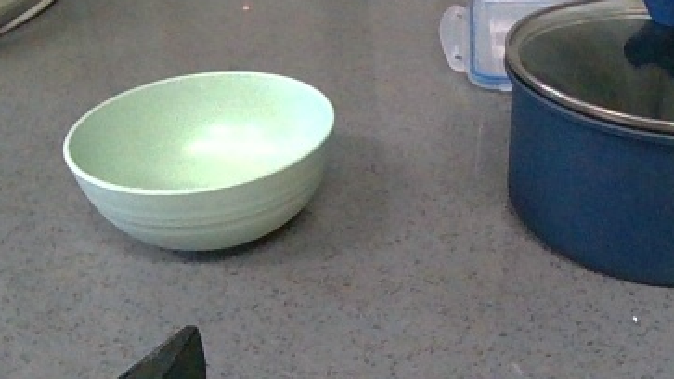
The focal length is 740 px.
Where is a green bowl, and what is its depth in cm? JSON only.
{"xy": [199, 162], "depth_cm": 42.9}
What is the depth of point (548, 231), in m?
0.375
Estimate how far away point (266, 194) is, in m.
0.343
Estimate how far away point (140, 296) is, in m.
0.349
